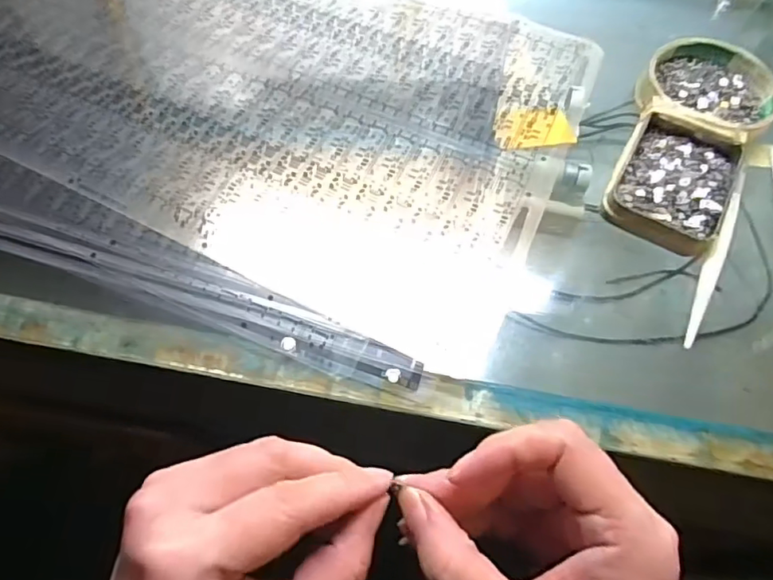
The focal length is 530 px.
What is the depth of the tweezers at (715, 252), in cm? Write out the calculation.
Opposite edges: (744, 174), (683, 347)
Real size parallel to the image plane: about 10.3 cm
Size in the image = sqrt((744 - 683)^2 + (347 - 174)^2) = 183 px
Depth = focal length * real size / size in the image = 530 * 10.3 / 183 = 29.8 cm
